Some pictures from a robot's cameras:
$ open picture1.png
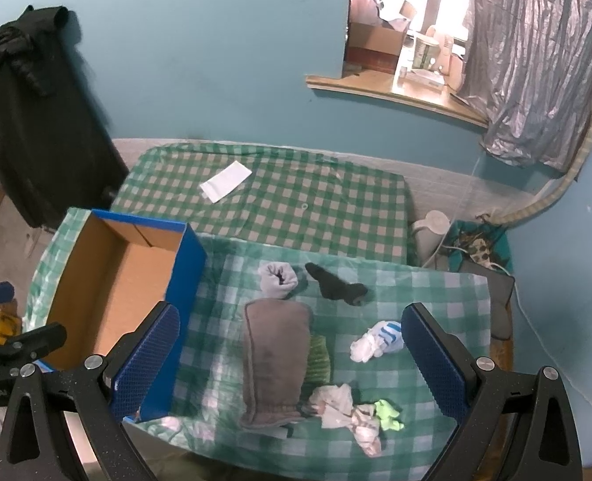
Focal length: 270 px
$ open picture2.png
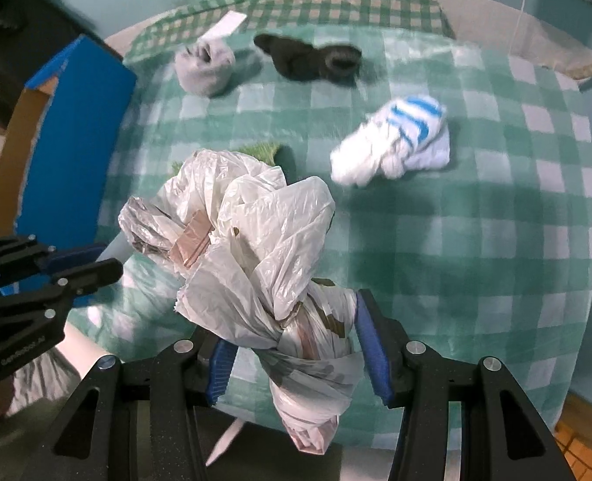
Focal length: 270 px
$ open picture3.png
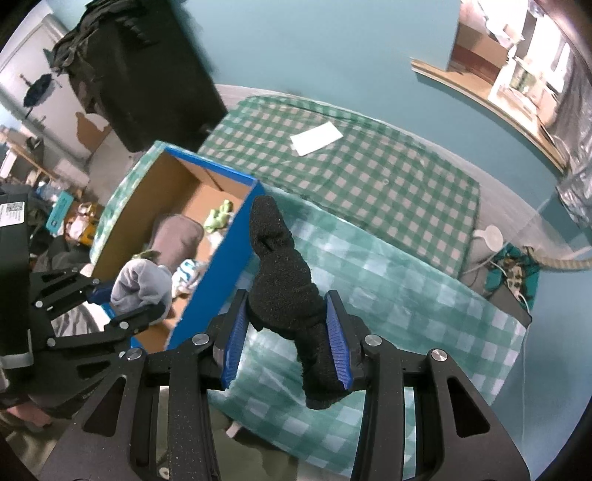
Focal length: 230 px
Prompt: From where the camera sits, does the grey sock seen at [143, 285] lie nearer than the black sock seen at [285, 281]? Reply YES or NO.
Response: NO

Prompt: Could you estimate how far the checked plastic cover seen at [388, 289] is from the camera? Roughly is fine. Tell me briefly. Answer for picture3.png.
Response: Roughly 0.33 m.

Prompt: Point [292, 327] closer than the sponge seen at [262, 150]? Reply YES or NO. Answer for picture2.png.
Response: YES

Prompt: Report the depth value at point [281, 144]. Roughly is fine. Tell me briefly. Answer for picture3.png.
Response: 0.89 m from the camera.

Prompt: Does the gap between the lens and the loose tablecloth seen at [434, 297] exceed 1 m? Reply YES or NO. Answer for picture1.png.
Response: NO

